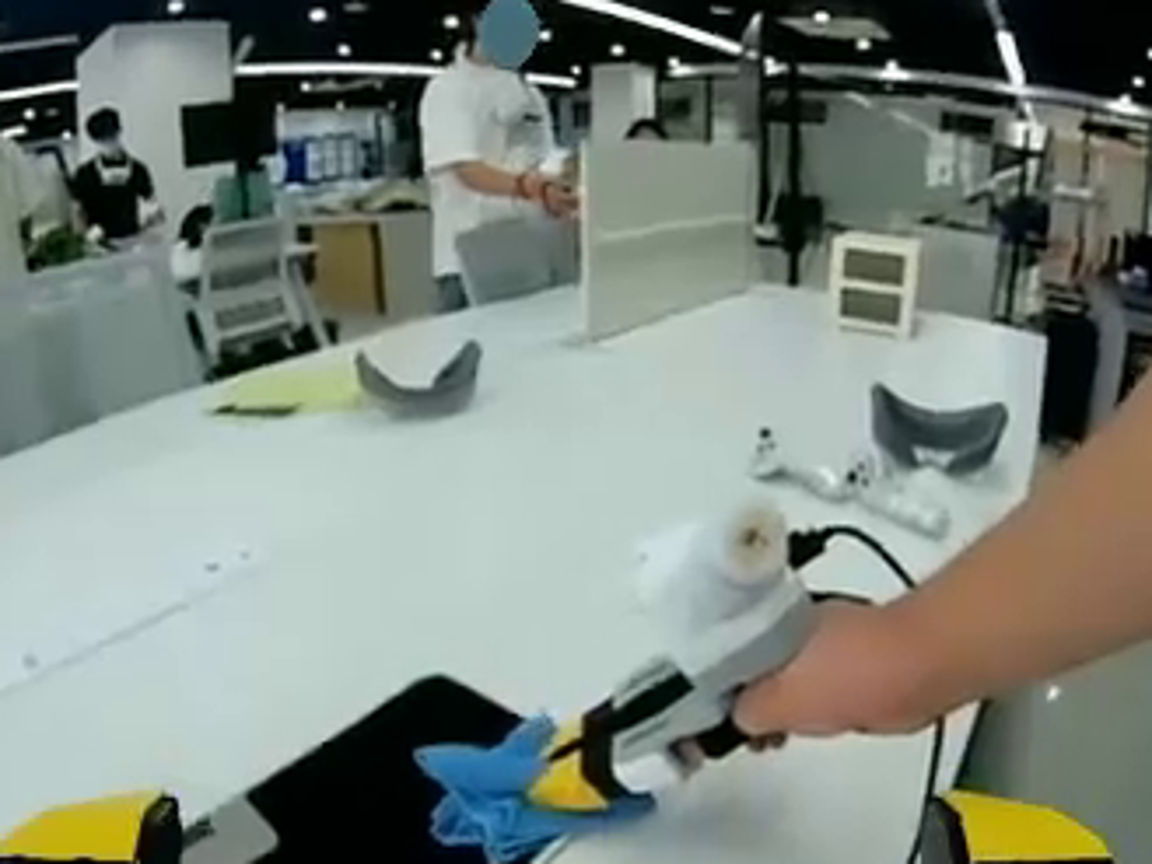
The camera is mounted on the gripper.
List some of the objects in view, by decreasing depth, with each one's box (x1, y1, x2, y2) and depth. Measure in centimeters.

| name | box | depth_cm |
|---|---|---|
| black monitor | [182, 94, 277, 168] | 371.2 |
| white office chair | [196, 217, 329, 367] | 308.5 |
| gray chair | [455, 217, 581, 308] | 181.9 |
| white desk divider | [581, 140, 756, 339] | 144.9 |
| white small box | [830, 231, 921, 336] | 141.3 |
| gray curved headset | [354, 339, 483, 416] | 103.3 |
| gray curved headset | [872, 385, 1008, 476] | 79.7 |
| white plastic device | [749, 427, 949, 539] | 72.7 |

